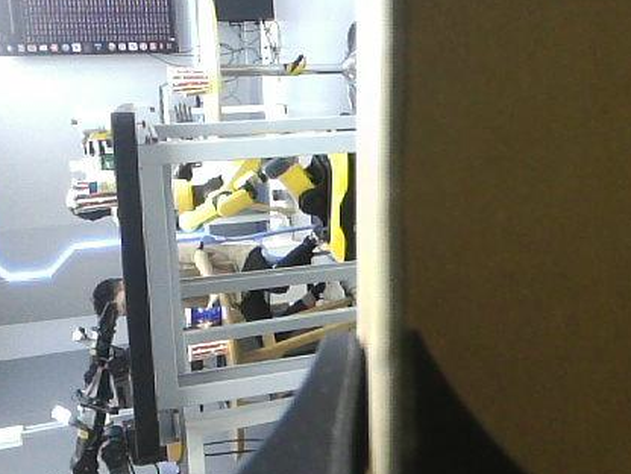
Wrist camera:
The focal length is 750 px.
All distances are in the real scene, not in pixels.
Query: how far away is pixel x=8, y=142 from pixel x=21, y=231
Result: roughly 0.71 meters
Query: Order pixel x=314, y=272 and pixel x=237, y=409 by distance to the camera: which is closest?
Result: pixel x=237, y=409
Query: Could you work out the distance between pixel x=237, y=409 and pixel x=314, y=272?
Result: roughly 1.39 meters
